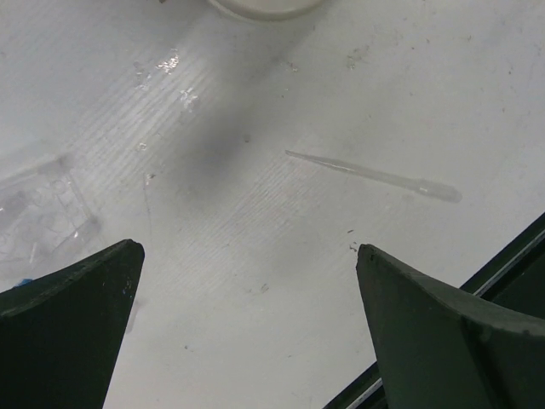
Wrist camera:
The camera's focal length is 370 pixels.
* **3D distance between point (237, 216) and point (383, 78):** 156 millimeters
* **point (383, 78) depth:** 286 millimeters
* **point (283, 74) distance from point (190, 22):** 74 millimeters
* **point (404, 243) depth estimate:** 327 millimeters
* **depth reading for point (65, 160):** 261 millimeters
